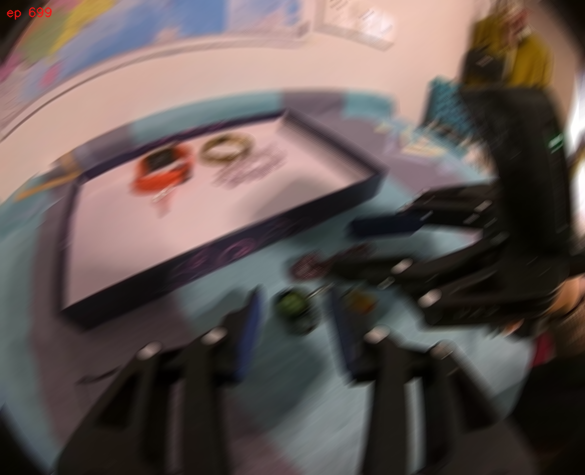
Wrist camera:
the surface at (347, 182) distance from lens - 23.4 cm.
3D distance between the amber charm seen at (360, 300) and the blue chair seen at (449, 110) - 87.5 cm.
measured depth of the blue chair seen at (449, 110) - 59.2 cm.
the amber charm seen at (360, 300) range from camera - 13.5 cm.
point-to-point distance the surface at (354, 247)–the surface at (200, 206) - 13.5 cm.
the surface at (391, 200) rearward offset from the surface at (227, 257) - 7.6 cm.
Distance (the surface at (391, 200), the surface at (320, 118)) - 28.6 cm.
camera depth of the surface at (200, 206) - 18.6 cm.
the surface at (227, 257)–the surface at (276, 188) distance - 9.4 cm.
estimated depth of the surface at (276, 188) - 21.3 cm.
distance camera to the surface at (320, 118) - 41.6 cm.
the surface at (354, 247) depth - 17.4 cm.
